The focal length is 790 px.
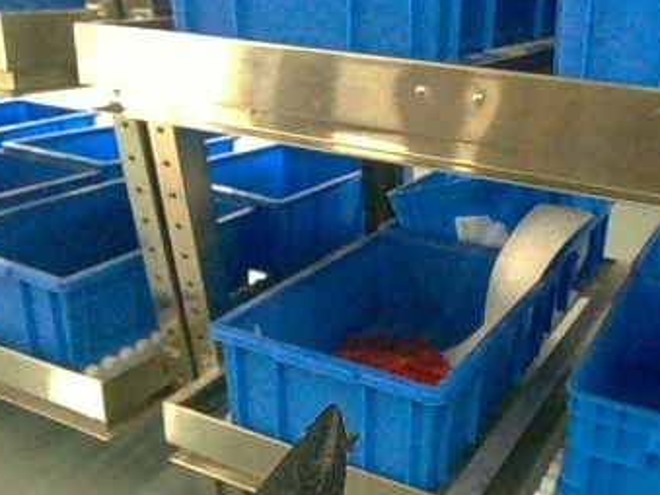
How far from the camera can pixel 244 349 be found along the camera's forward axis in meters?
1.053

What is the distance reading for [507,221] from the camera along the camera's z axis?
135.3cm

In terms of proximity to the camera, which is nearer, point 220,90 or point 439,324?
point 220,90

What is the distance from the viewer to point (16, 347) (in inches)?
54.37

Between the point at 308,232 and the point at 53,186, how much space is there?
53.0 cm

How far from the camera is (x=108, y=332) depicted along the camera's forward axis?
4.383 ft

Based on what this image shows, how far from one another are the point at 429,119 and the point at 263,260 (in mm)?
965

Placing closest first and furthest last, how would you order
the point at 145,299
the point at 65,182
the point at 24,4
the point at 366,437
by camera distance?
1. the point at 366,437
2. the point at 24,4
3. the point at 145,299
4. the point at 65,182

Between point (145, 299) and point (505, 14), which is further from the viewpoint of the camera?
point (145, 299)

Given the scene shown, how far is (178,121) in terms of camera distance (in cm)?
90.8

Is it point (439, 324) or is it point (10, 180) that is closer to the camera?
point (439, 324)

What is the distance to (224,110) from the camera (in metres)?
0.860

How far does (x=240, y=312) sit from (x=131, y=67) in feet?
1.183

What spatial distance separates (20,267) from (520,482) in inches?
32.53

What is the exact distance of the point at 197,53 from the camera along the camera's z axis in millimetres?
847

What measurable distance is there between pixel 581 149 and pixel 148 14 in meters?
0.634

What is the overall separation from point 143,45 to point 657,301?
2.784 ft

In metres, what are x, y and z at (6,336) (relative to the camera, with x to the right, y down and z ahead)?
(-0.528, 0.149, 1.391)

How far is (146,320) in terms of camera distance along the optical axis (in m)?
1.391

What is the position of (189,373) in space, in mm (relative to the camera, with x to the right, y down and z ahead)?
(-224, 206, 1320)

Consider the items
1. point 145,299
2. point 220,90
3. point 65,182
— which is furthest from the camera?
point 65,182

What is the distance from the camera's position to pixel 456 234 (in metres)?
1.415

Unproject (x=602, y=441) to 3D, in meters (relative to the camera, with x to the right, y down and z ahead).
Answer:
(0.321, 0.232, 0.889)
